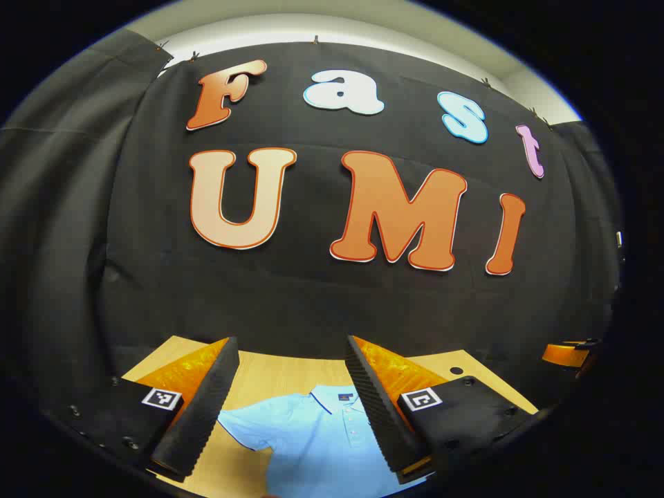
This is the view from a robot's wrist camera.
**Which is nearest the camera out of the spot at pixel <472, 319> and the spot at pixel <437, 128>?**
The spot at pixel <437, 128>.

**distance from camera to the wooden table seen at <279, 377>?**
Roughly 551mm.

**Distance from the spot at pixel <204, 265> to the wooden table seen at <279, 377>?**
Roughly 464mm.

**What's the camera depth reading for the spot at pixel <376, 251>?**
Roughly 563mm.

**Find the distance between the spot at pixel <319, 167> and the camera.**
Roughly 550mm.

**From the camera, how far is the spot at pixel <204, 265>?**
Roughly 604mm.

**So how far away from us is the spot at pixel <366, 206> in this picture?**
Roughly 543mm.

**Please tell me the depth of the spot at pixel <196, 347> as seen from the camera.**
Roughly 611mm.

